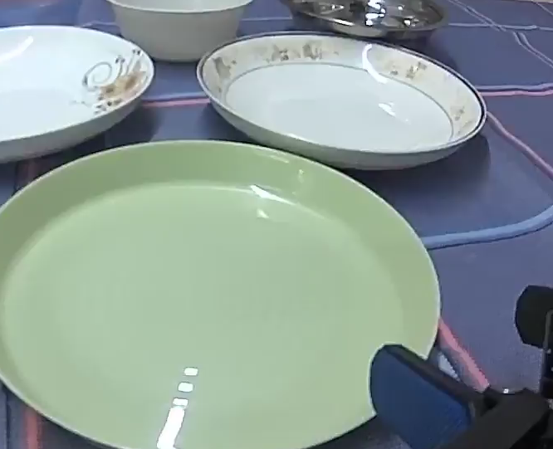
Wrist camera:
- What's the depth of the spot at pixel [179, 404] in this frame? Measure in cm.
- About 19.5 centimetres from the camera.
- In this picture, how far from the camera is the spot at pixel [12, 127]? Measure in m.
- 0.330 metres or so.
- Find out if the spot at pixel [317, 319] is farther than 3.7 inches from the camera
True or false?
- true
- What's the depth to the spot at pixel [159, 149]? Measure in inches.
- The spot at pixel [159, 149] sits about 11.5 inches away.
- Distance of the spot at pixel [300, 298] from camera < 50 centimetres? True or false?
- true
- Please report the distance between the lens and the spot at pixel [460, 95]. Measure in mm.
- Roughly 375 millimetres.
